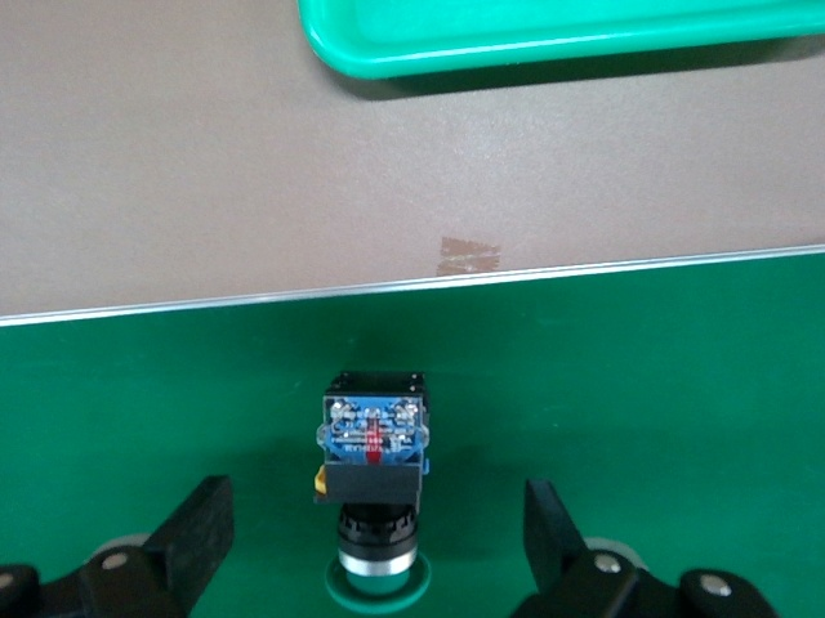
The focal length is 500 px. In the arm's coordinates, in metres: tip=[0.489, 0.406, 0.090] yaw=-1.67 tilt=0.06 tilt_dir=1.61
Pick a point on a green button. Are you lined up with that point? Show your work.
Green button: pixel (373, 496)
Going straight down, the gripper lands at: (383, 492)
Offset right in the image: about -0.001 m
Offset up in the image: about 0.007 m
Image right, in the arm's axes = (cos(yaw), sin(yaw)) = (cos(-1.67), sin(-1.67)) = (-0.099, -0.995)
Image up, in the arm's axes = (-sin(yaw), cos(yaw)) = (0.995, -0.099)
Move = offset right * image right + offset up * image up = -0.001 * (-0.099, -0.995) + 0.007 * (0.995, -0.099) = (0.007, 0.000) m
Target = tip + move = (0.489, 0.406) + (0.007, 0.000) = (0.496, 0.406) m
Distance to move = sqrt(0.007^2 + 0.000^2) = 0.007 m
Lined up (within 0.02 m)? 0.007 < 0.02, so yes
